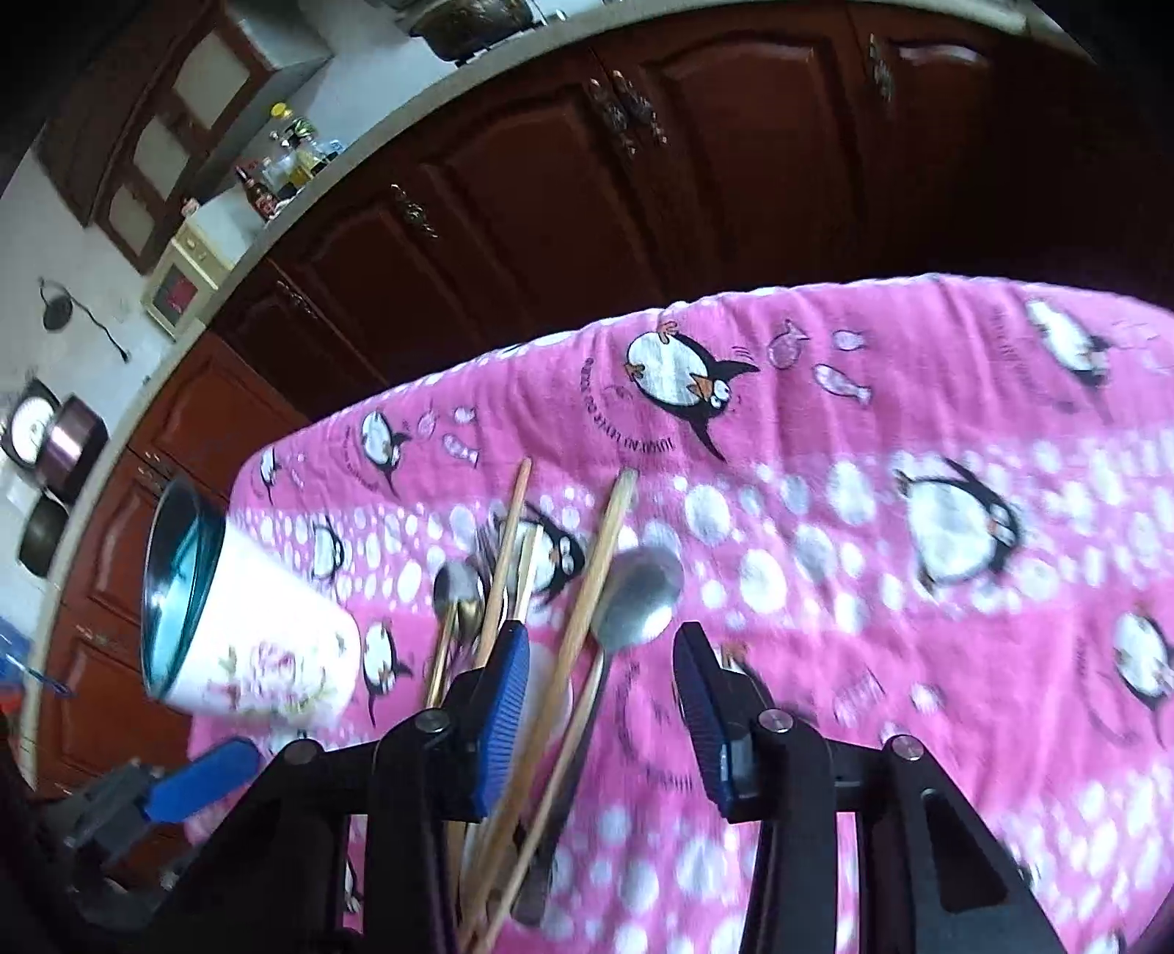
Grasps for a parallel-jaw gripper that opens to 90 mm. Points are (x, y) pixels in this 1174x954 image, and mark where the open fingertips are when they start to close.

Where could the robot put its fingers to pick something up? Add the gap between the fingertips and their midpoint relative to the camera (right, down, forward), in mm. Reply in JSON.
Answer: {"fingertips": [[459, 628], [461, 543]], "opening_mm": 50, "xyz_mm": [-67, 32, 224]}

